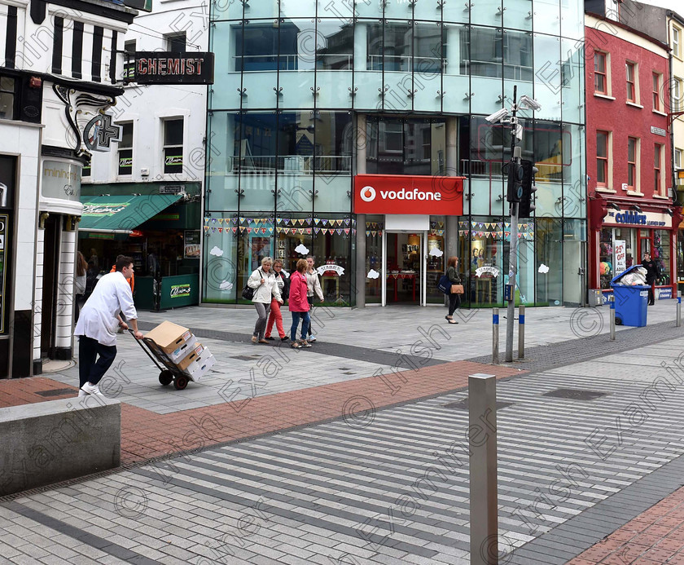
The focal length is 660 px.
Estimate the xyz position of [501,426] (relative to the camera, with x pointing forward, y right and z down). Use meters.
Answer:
(7.61, 1.84, 1.67)

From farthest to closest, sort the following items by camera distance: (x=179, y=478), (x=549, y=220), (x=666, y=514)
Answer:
(x=549, y=220)
(x=179, y=478)
(x=666, y=514)

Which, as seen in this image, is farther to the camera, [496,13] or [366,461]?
[496,13]

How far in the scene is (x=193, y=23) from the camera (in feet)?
79.7

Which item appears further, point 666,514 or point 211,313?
point 211,313

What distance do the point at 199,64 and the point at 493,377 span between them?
455 inches

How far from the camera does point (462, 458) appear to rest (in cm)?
632

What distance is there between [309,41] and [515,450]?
19.9 m

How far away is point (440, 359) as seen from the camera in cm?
1294

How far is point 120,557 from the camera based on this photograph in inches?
164

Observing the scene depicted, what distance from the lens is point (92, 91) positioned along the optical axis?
1124 centimetres

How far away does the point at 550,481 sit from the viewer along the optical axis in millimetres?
5613

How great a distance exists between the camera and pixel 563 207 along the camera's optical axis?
83.0 ft

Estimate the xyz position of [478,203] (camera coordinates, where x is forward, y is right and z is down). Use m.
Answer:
(23.95, 4.98, -2.88)

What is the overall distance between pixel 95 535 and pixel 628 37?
99.7 ft

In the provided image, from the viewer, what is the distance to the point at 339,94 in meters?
23.2

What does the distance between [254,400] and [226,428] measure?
1.48m

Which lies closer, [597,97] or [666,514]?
[666,514]

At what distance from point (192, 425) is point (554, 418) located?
4.34m

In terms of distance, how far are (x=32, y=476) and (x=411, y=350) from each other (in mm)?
9387

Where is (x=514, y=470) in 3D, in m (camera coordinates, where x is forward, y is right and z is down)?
(5.93, 1.55, 1.69)

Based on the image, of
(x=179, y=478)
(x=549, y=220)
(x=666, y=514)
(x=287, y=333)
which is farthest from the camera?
(x=549, y=220)

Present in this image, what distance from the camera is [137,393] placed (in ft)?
30.4
